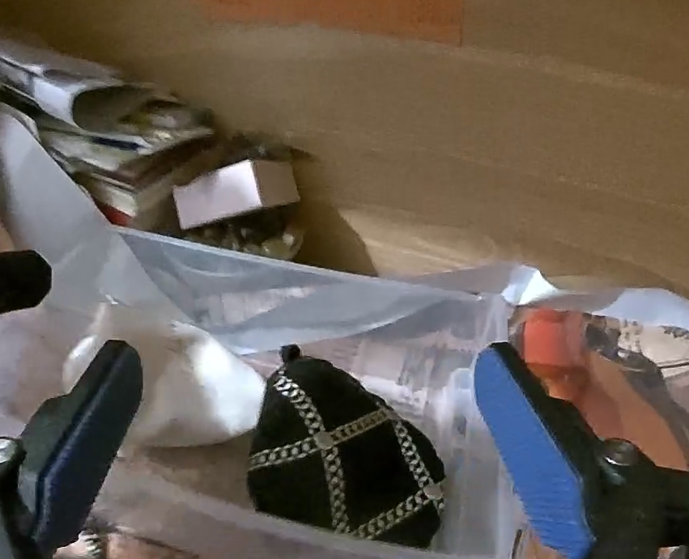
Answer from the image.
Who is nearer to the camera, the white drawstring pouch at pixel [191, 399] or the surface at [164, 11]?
white drawstring pouch at pixel [191, 399]

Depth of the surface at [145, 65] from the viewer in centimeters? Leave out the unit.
39.2

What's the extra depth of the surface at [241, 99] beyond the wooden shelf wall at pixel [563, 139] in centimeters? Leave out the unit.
6.7

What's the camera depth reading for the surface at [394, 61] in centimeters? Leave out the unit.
32.4

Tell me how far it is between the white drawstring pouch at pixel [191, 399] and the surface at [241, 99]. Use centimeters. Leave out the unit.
25.0

